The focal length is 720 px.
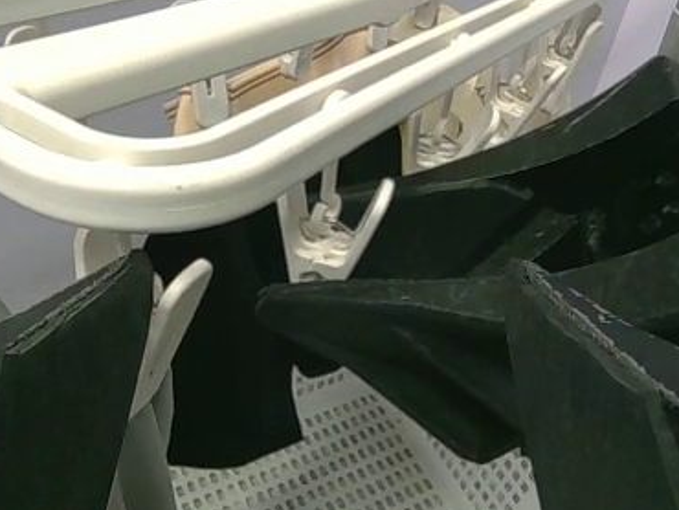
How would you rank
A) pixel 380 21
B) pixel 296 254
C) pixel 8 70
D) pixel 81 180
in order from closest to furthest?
pixel 81 180, pixel 8 70, pixel 296 254, pixel 380 21

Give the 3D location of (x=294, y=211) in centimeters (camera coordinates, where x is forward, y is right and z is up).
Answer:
(20.4, -1.3, 1.3)

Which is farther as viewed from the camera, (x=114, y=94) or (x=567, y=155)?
(x=567, y=155)

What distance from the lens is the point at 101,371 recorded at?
0.125 m

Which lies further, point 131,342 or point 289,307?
point 289,307

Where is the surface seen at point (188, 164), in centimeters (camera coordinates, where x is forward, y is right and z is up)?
(13.1, -2.8, 1.7)

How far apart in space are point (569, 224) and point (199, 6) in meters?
0.124

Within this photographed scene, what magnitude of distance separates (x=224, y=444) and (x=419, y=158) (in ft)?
0.758

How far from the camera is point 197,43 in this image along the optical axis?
18.3cm

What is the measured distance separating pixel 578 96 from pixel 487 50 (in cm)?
77.2

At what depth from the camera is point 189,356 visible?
0.371m

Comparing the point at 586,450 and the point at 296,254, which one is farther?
the point at 296,254

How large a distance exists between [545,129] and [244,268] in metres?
0.179

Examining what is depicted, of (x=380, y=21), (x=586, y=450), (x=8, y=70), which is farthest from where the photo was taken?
(x=380, y=21)

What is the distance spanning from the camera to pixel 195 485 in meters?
0.606

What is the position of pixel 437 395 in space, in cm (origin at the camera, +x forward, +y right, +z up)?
(20.7, 2.8, -3.9)

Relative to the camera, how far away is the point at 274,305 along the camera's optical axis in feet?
0.635

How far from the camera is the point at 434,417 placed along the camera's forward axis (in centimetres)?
21.0

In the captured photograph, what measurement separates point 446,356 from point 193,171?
0.094 m

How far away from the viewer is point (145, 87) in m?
0.173

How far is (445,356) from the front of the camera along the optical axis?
0.191 meters

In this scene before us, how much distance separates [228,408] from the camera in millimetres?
400
